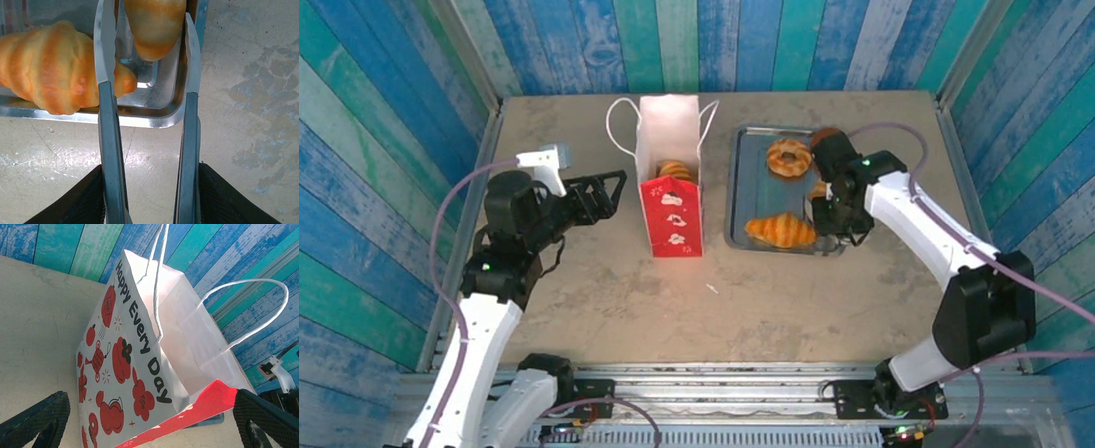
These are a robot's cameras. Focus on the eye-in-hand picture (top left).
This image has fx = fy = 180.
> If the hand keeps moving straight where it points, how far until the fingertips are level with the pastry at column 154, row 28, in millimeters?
96
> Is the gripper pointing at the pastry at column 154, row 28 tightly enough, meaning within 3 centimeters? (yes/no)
No
